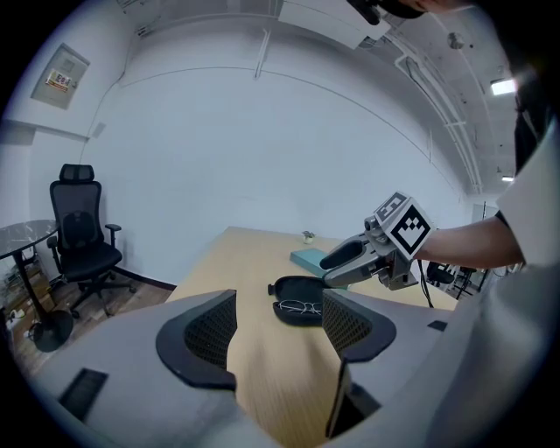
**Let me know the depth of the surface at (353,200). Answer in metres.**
Depth: 1.117 metres.

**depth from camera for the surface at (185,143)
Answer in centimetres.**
80.0 centimetres from the camera.

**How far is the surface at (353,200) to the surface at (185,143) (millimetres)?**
Looks like 1491 millimetres.

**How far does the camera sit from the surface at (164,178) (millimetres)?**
About 819 millimetres from the camera.

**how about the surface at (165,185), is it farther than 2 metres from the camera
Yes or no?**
No.

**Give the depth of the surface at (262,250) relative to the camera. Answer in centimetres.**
About 59.9 centimetres from the camera.

